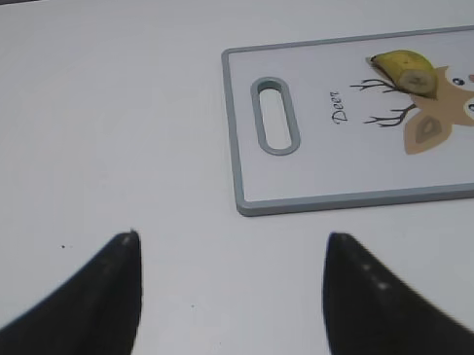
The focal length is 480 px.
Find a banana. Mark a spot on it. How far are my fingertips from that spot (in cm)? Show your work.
Where the fingertips would meet: pixel (232, 270), depth: about 12.0 cm
Banana: pixel (408, 68), depth: about 47.9 cm
Forward = object depth - fingertip depth = 47.9 - 12.0 = 35.9 cm
Right of the fingertips: about 18.2 cm
Down from the fingertips: about -10.6 cm
Total distance = sqrt(forward^2 + right^2 + down^2) = sqrt(35.9^2 + 18.2^2 + (-10.6)^2) = 41.6 cm
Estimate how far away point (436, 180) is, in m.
0.42
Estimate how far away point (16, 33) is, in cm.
63.9
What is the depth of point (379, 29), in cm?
57.3
